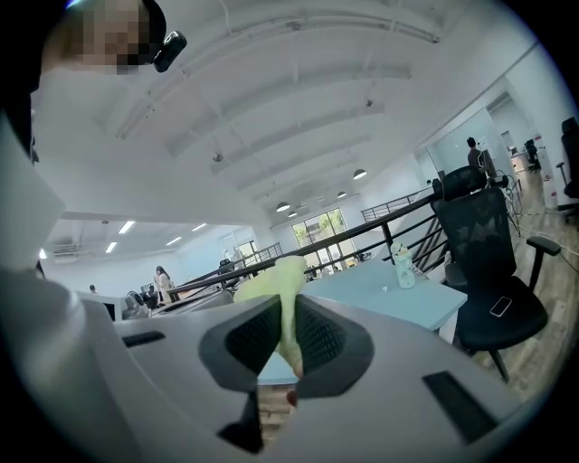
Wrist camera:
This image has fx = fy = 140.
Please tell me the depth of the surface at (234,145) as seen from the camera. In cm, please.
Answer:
309.4 centimetres or so.
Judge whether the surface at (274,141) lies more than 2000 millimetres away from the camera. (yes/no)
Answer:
yes
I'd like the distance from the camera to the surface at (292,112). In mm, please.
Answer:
I'd estimate 2769 millimetres.
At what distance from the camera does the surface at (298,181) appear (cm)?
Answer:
Roughly 598.3 centimetres.
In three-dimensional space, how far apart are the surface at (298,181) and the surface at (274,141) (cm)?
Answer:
Straight line: 266.6 centimetres.
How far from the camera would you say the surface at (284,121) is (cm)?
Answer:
300.3 centimetres or so.
